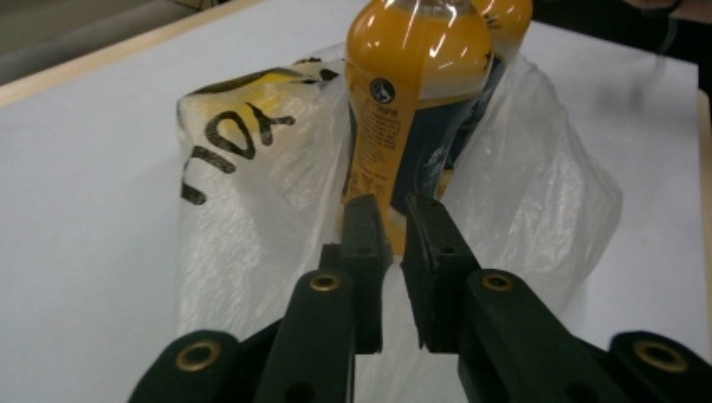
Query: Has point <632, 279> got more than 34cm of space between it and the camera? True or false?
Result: False
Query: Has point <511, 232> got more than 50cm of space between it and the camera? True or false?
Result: False
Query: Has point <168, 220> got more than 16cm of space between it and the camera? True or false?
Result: True
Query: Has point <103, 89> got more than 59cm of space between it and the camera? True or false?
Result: False
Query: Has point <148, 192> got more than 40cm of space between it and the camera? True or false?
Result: False
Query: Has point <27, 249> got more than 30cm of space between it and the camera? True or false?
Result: False
